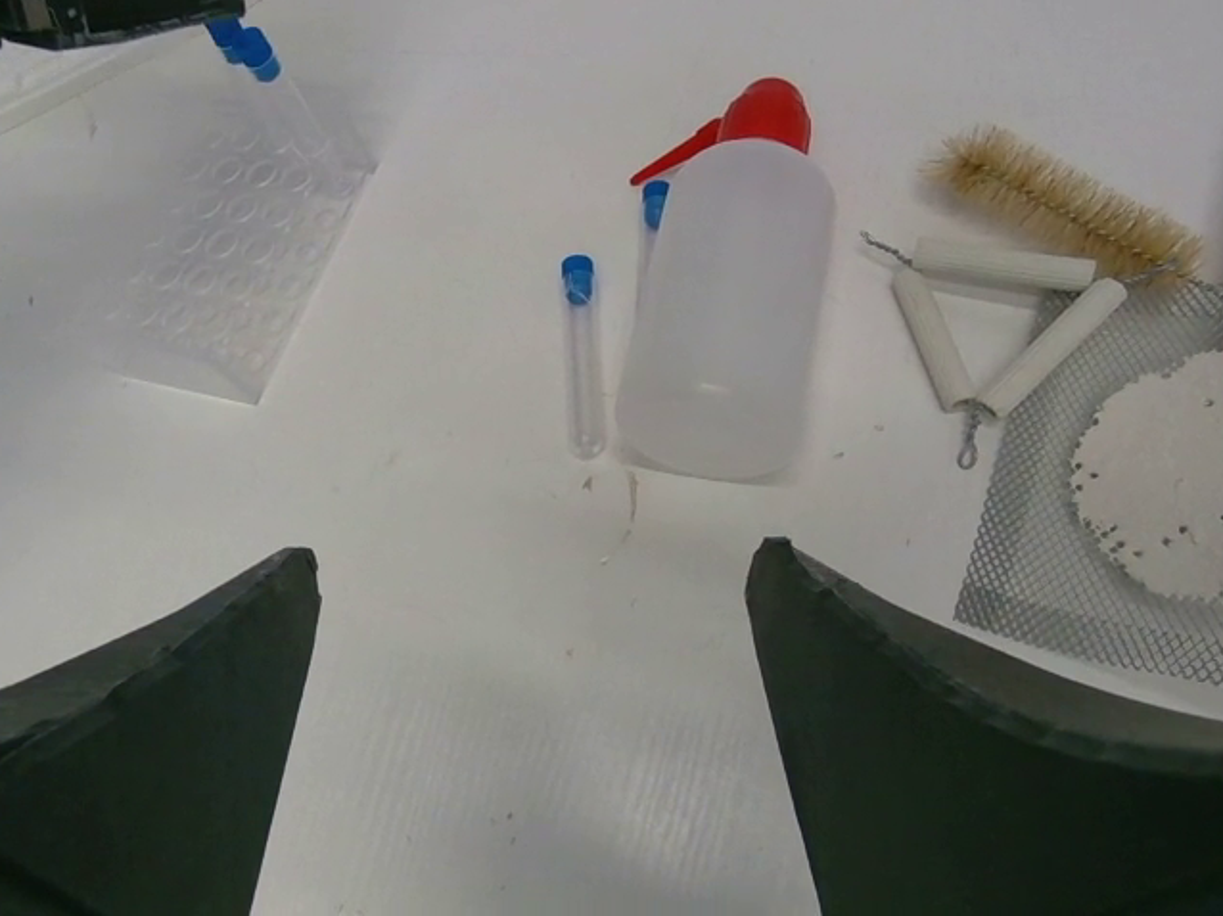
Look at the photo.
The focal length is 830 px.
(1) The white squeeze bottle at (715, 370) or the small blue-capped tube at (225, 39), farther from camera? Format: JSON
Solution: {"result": "small blue-capped tube"}
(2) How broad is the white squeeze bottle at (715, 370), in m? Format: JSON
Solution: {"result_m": 0.056}
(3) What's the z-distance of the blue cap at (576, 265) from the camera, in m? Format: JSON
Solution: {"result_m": 0.323}
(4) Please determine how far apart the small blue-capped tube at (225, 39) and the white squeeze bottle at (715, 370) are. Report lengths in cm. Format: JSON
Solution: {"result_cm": 21.9}
